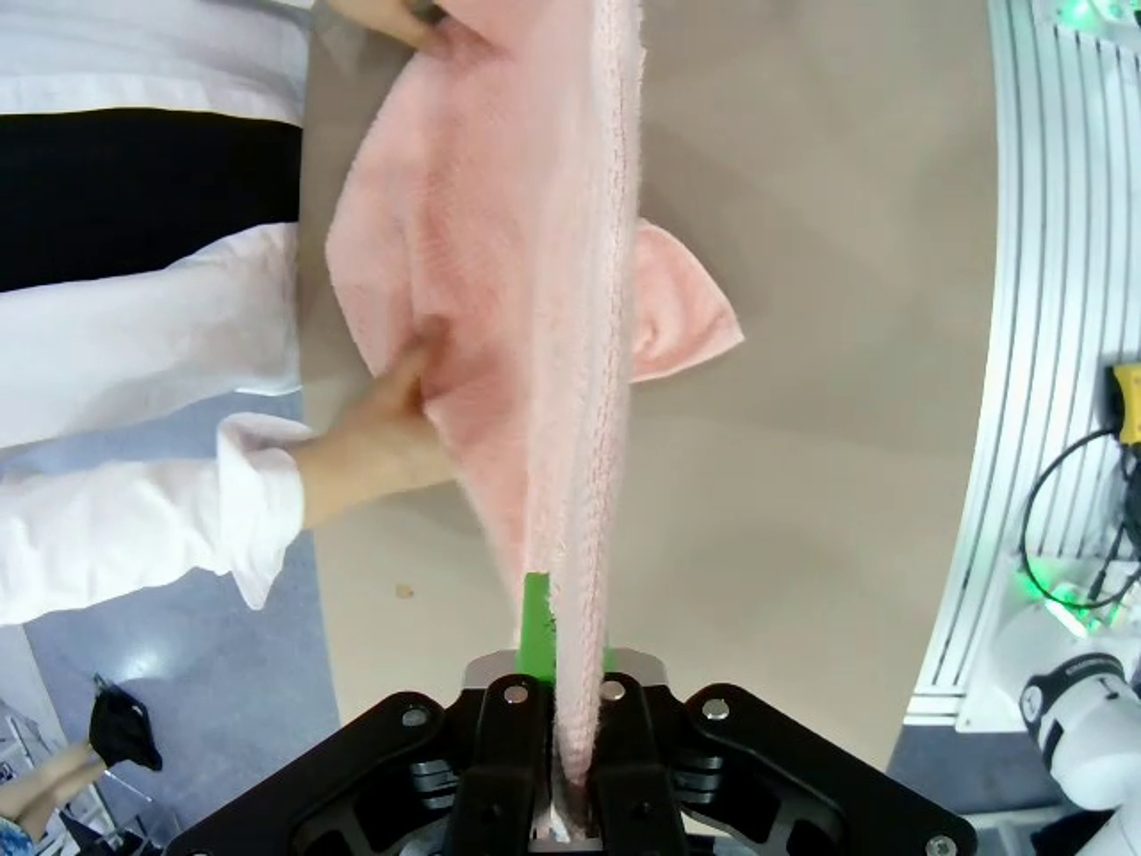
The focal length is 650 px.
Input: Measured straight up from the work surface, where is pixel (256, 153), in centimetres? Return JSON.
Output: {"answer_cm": 5.4}
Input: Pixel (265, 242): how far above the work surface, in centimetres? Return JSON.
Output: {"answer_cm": 5.2}
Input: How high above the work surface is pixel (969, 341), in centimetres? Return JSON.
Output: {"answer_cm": 0.0}
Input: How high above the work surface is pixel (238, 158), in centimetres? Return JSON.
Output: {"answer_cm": 7.6}
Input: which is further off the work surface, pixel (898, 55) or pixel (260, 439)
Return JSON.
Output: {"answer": "pixel (260, 439)"}
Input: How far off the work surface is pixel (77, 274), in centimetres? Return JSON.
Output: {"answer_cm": 23.2}
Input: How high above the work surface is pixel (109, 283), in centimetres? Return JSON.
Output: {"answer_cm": 20.8}
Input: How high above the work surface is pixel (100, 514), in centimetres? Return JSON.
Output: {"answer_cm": 24.2}
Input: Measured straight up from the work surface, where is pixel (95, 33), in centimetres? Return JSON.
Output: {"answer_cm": 22.4}
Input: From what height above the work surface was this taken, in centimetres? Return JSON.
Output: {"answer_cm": 50.0}
